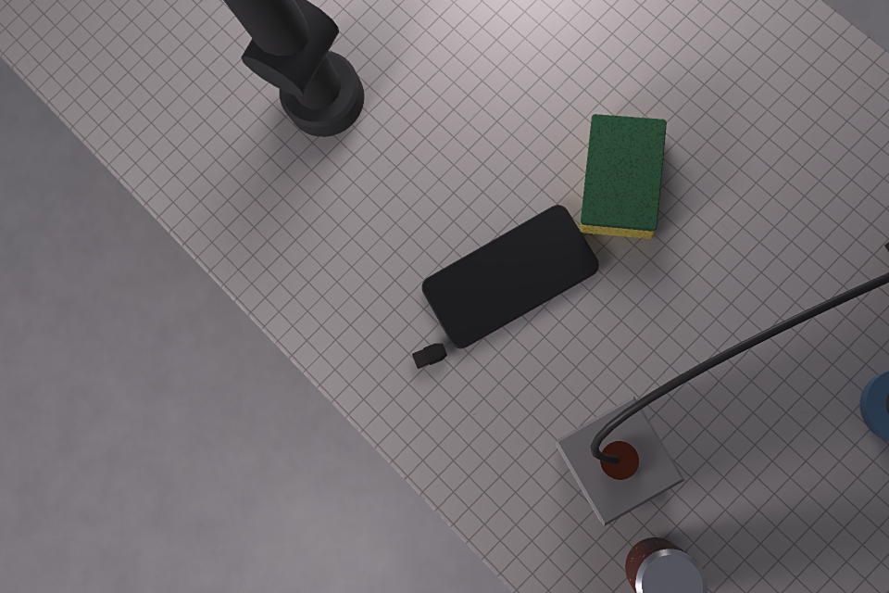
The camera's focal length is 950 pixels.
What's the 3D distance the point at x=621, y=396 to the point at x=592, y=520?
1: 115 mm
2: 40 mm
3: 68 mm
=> 1
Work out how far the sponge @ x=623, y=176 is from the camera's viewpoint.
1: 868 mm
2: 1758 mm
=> 1
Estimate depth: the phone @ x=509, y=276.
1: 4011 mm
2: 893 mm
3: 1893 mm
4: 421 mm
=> 2
